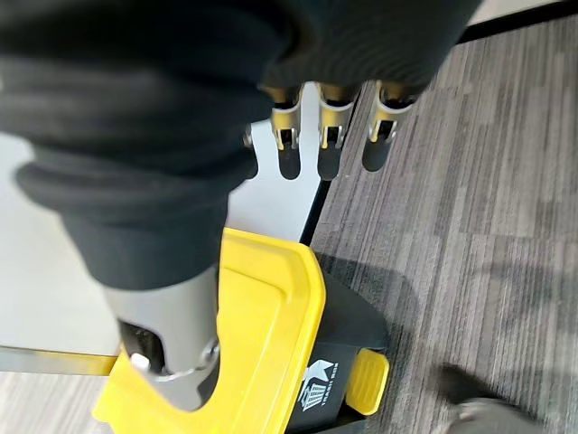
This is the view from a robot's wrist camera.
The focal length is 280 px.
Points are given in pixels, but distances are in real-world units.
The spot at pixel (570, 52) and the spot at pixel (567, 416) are 77.5 centimetres apart.
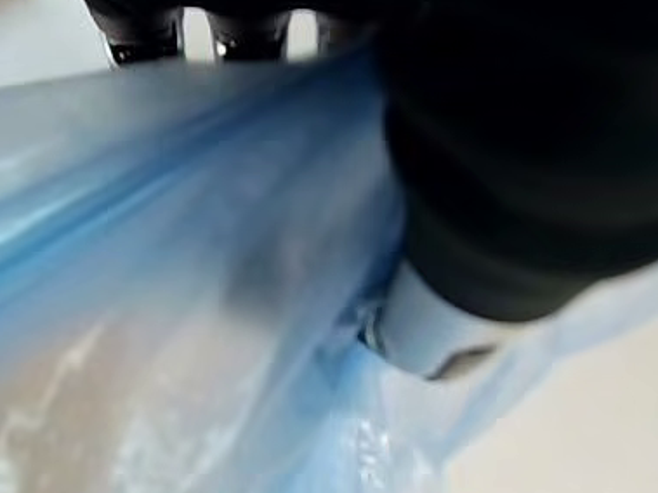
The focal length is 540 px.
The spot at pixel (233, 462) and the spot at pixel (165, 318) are 6.6 centimetres apart.
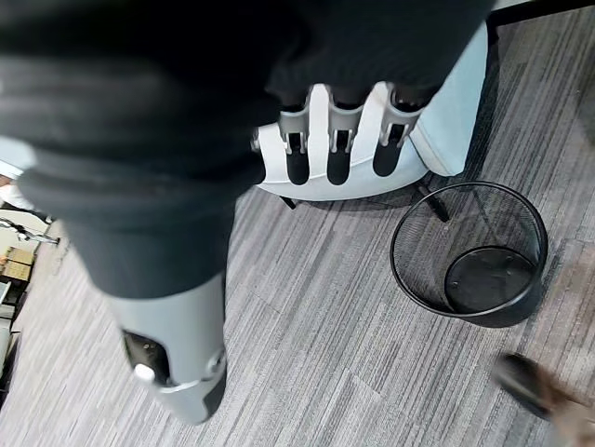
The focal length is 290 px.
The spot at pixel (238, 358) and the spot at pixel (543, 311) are 85.5 centimetres apart.
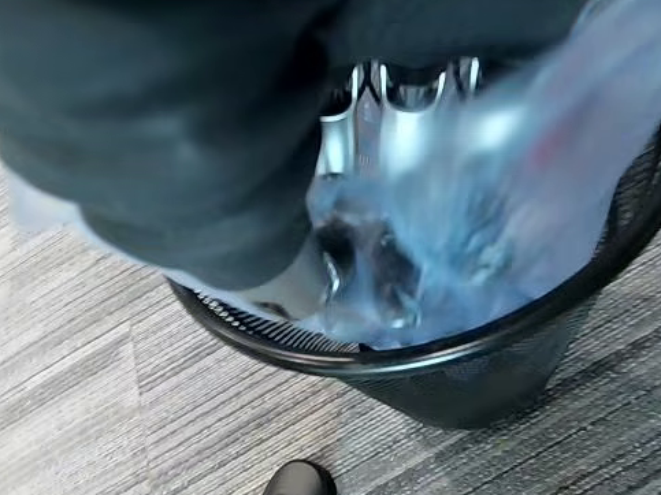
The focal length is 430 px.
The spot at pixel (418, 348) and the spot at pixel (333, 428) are 27.7 centimetres apart.
